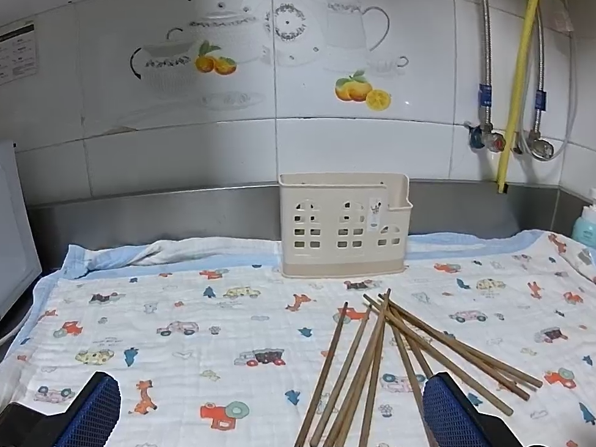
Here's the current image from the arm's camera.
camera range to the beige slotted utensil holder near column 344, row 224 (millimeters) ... 521
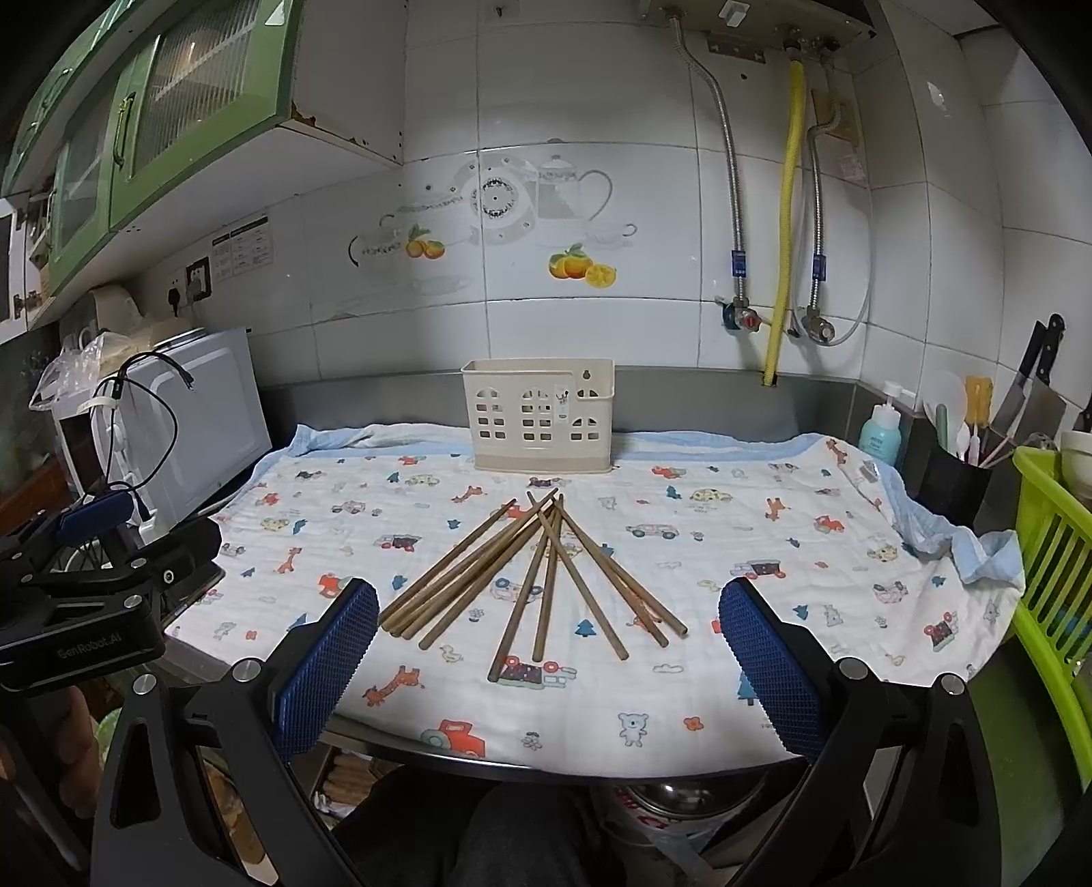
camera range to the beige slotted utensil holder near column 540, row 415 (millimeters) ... 535
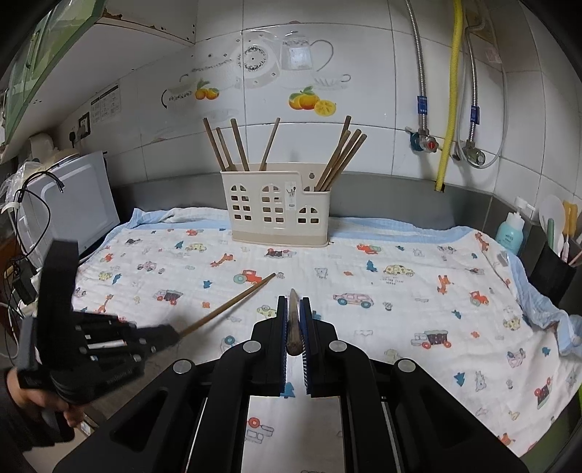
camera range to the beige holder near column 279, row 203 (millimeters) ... 380
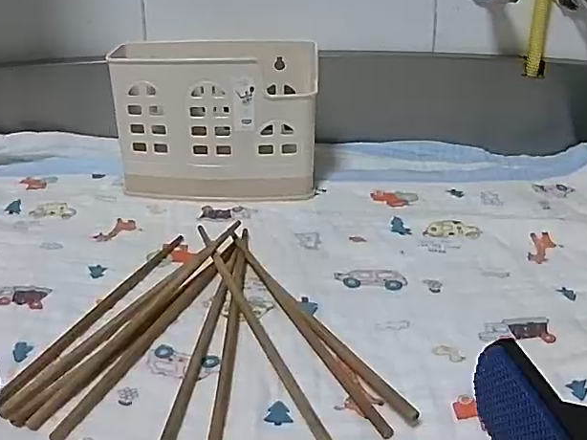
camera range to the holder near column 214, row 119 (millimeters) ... 542
